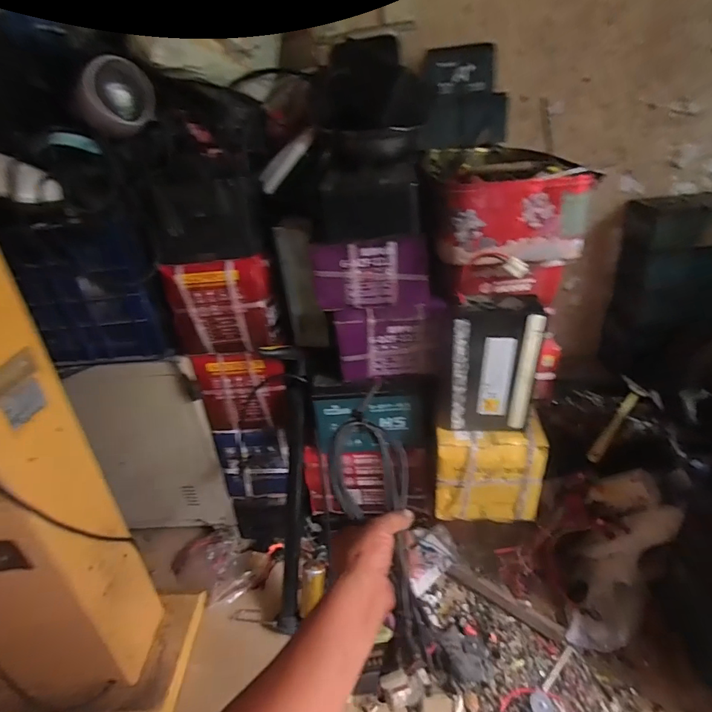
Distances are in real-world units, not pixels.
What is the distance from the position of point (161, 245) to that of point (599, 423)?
1.076 m

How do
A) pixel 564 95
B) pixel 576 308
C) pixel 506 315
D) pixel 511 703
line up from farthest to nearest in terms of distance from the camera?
pixel 576 308 > pixel 564 95 > pixel 511 703 > pixel 506 315

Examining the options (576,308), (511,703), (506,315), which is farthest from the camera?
(576,308)

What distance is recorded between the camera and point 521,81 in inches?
38.39

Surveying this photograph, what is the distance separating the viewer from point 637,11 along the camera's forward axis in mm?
907

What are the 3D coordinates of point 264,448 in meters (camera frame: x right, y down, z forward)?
(-0.213, 0.216, 0.994)

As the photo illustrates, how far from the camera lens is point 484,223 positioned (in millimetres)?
653

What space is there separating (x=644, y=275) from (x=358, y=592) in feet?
3.611

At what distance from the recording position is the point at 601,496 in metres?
0.940

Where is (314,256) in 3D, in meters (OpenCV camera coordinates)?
(-0.073, -0.175, 0.752)

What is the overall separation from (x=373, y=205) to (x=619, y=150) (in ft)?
2.143

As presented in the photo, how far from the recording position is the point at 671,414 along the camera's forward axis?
1.053 m

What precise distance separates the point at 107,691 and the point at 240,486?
0.431 metres

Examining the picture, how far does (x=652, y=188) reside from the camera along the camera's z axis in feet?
3.526

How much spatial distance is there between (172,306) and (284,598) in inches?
25.19

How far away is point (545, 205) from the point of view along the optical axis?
638 millimetres

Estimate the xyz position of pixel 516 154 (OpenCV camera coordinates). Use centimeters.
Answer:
(34.1, -42.8, 90.8)

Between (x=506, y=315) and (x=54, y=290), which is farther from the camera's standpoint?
(x=54, y=290)

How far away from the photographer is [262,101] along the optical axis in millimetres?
877

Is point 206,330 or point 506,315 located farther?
point 206,330

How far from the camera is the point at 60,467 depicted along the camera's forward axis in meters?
0.630

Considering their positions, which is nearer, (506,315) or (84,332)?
(506,315)

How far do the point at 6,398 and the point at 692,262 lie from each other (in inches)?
54.12
